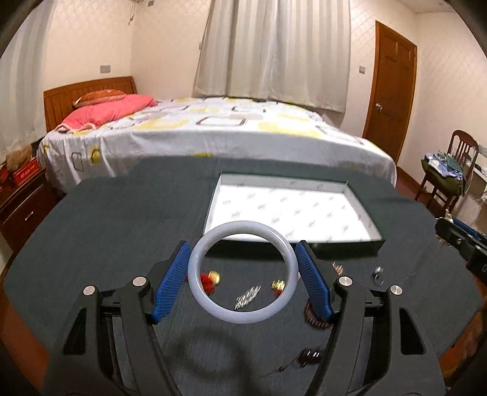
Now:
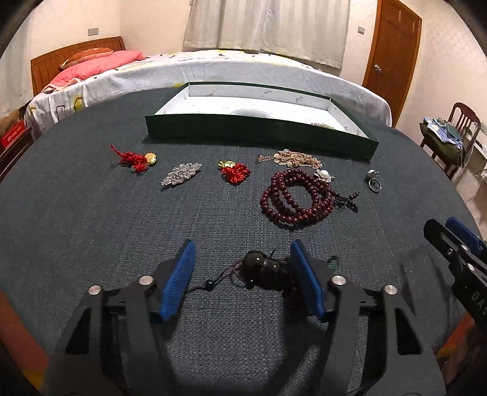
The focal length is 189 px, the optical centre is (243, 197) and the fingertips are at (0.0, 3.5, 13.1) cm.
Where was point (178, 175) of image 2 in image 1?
[245, 299]
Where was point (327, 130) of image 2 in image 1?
[349, 242]
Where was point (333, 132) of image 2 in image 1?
[352, 243]
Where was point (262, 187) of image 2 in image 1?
[304, 301]
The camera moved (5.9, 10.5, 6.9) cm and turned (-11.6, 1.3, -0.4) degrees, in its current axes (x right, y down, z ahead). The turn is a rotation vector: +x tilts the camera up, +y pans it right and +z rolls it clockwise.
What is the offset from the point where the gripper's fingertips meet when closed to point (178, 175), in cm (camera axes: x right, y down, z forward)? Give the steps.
Same point in image 1: (245, 299)
Lens distortion: too large to triangulate
Depth ≈ 16.8 cm
Right of the camera ≈ -6.1 cm
Down from the camera ≈ -2.1 cm
Offset = (right, down, depth) - fingertips = (-6.1, -2.1, 16.8) - (0.0, 3.5, 13.1) = (-6.1, -5.6, 3.7) cm
Between the fingers? no
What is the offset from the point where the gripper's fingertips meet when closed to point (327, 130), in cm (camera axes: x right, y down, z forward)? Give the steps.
Same point in image 1: (349, 242)
Lens distortion: too large to triangulate
Depth ≈ 21.1 cm
Right of the camera ≈ 10.7 cm
Down from the camera ≈ -8.5 cm
Offset = (right, down, depth) - fingertips = (10.7, -8.5, 21.1) - (0.0, 3.5, 13.1) = (10.7, -12.0, 8.0) cm
Between the fingers? no
